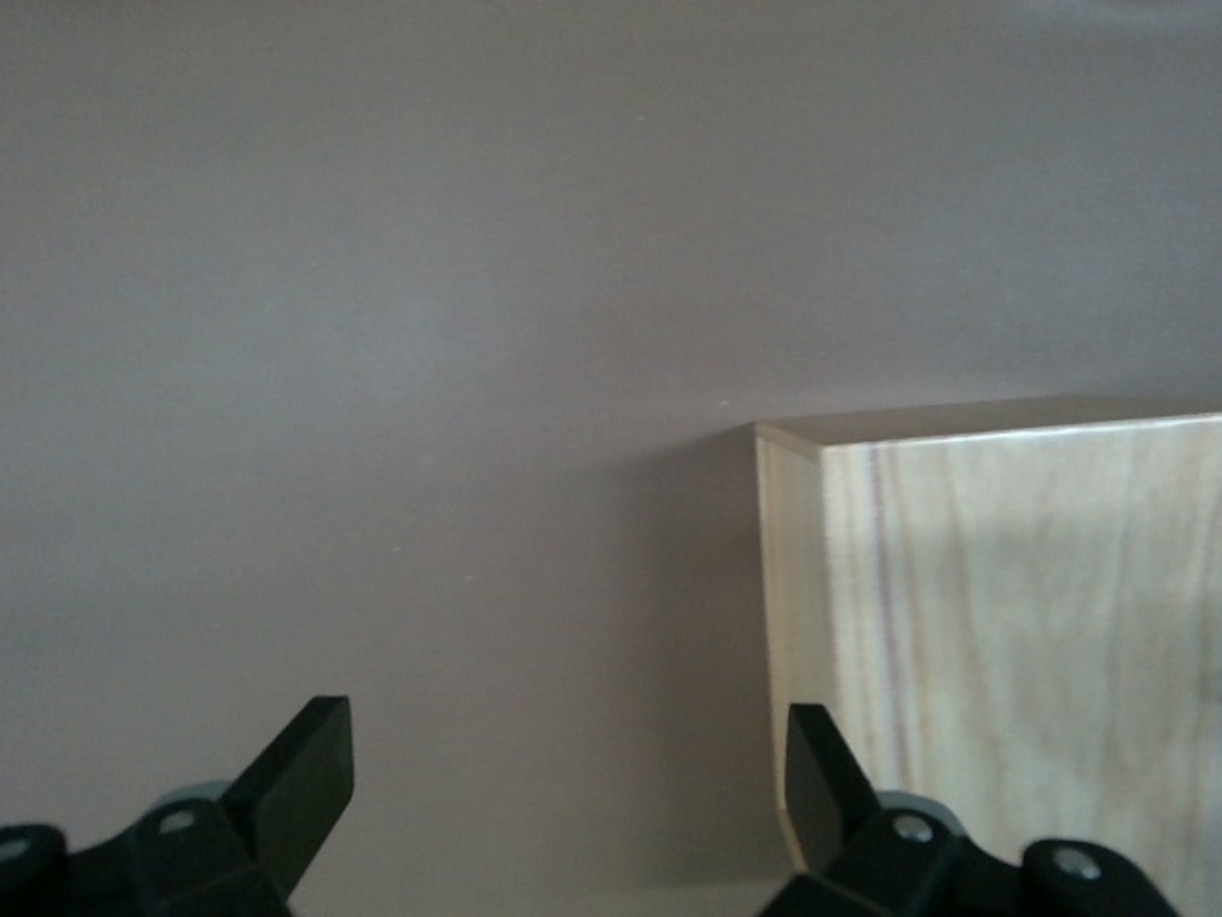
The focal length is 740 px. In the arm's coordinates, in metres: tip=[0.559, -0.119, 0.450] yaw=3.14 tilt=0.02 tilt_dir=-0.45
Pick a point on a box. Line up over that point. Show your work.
Box: pixel (1012, 614)
Where the gripper would land: (615, 497)
Error right in the picture ≈ 0.225 m
Error up in the picture ≈ -0.044 m
Picture right, in the arm's axes = (cos(yaw), sin(yaw)) = (cos(3.14), sin(3.14)) = (-1.000, 0.002)
Picture up, in the arm's axes = (-sin(yaw), cos(yaw)) = (-0.002, -1.000)
Move = error right * picture right + error up * picture up = 0.225 * (-1.000, 0.002) + (-0.044) * (-0.002, -1.000) = (-0.225, 0.044) m
Goal = tip + move = (0.559, -0.119) + (-0.225, 0.044) = (0.334, -0.075) m
Length of the move = sqrt((-0.225)^2 + 0.044^2) = 0.229 m
Lined up to begin with (within 0.02 m)? 0.229 >= 0.02, so no
